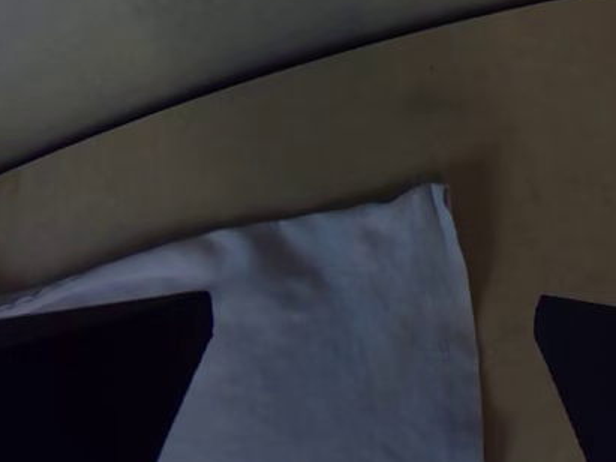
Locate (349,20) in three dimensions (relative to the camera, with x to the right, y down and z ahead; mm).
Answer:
(20, -108, 248)

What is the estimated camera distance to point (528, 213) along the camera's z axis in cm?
20.0

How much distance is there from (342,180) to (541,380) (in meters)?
0.12

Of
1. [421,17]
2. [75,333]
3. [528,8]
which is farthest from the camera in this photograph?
[421,17]

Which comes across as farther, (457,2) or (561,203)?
(457,2)

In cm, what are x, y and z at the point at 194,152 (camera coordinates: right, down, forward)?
(-6.2, -4.1, 27.1)

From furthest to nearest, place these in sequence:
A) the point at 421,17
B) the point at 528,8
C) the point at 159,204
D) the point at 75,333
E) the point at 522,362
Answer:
the point at 159,204 > the point at 421,17 > the point at 528,8 > the point at 522,362 > the point at 75,333

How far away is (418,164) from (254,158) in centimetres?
8.3

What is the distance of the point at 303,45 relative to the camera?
266mm

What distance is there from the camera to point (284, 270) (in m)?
0.23

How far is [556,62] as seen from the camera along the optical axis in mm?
207

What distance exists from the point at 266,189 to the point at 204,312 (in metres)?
0.14

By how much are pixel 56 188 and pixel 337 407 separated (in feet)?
0.74

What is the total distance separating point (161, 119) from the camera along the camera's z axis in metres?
0.29

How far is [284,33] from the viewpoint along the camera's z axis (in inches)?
10.10

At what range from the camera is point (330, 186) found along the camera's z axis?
0.24m

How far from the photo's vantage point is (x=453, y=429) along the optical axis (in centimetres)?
19.4

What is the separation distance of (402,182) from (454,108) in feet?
0.14

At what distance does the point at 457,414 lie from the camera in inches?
7.64

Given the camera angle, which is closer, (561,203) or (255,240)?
(561,203)

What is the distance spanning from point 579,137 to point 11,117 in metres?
0.35

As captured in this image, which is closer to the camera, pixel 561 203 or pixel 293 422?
pixel 561 203

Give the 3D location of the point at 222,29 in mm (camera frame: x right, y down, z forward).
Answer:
(-46, -103, 250)
